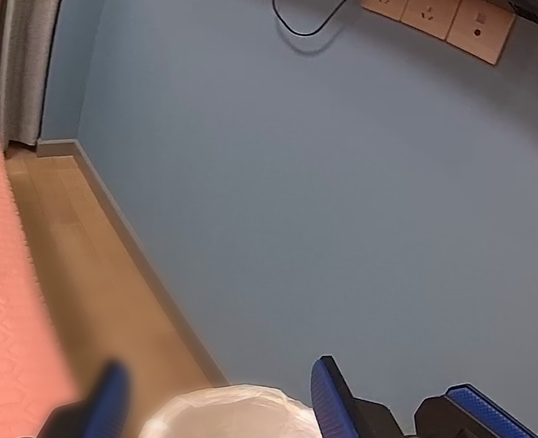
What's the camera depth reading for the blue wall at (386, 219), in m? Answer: The image puts the blue wall at (386, 219) at a depth of 0.69 metres.
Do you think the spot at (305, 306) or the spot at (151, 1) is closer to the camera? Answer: From the camera's viewpoint, the closer of the spot at (305, 306) and the spot at (151, 1) is the spot at (305, 306).
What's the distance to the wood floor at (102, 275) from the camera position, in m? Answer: The estimated depth of the wood floor at (102, 275) from the camera is 1.28 metres.
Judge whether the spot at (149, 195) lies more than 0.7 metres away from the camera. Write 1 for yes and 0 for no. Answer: 1
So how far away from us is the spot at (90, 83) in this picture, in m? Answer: The depth of the spot at (90, 83) is 1.64 metres.
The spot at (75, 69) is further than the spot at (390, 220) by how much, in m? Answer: The distance from the camera to the spot at (75, 69) minus the distance to the spot at (390, 220) comes out to 0.94 metres.
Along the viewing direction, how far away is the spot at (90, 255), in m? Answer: The distance between the lens and the spot at (90, 255) is 1.34 metres.
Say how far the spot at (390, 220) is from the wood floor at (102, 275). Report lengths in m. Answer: The estimated distance from the wood floor at (102, 275) to the spot at (390, 220) is 0.96 metres.
